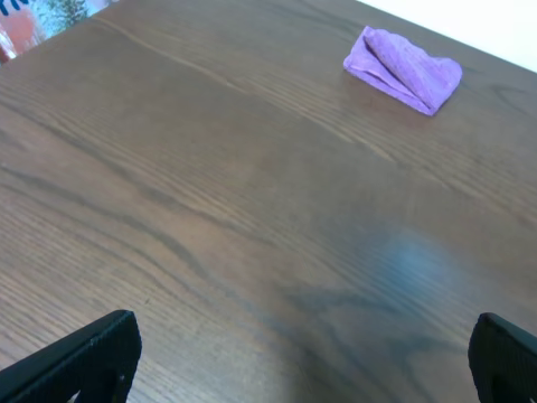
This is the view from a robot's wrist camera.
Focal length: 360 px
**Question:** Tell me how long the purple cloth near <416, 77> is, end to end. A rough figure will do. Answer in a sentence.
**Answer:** Measured along its longest side, the purple cloth near <416, 77> is about 16 cm.

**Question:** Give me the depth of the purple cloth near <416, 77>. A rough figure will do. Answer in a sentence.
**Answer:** The depth of the purple cloth near <416, 77> is 52 cm.

